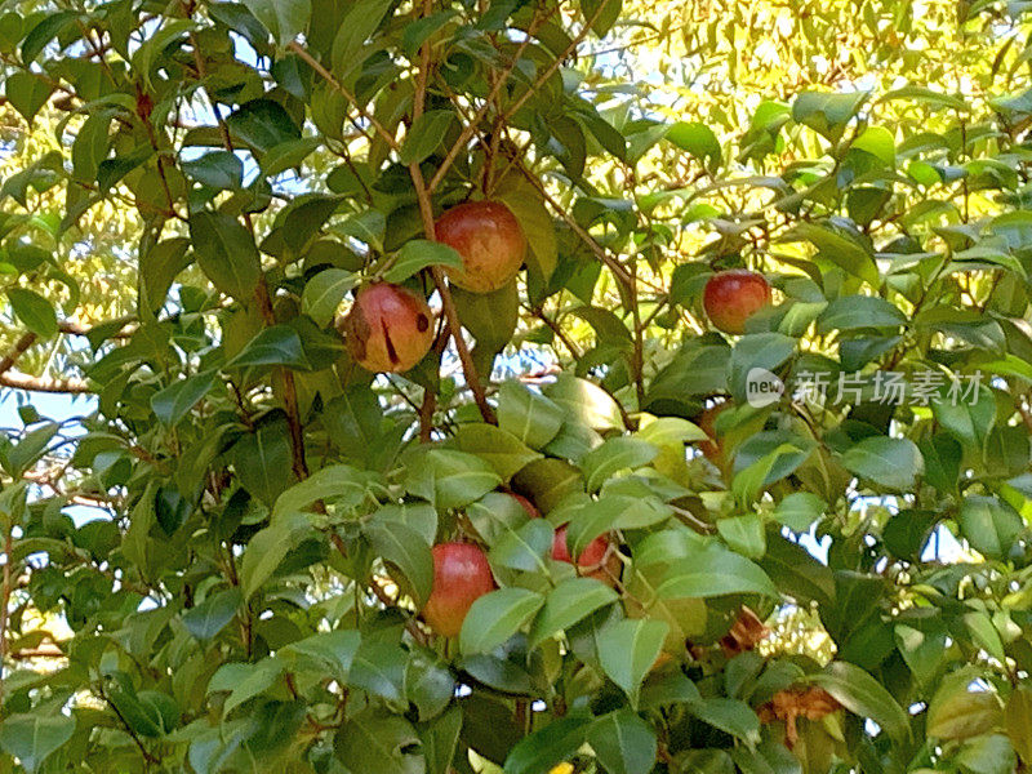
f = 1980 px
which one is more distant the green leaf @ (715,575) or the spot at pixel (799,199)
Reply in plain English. It's the spot at pixel (799,199).
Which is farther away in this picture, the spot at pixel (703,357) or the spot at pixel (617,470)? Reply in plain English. The spot at pixel (703,357) lies farther out.
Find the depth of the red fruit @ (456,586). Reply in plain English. Looks like 1.29m.
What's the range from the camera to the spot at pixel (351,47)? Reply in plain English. 1.32m.
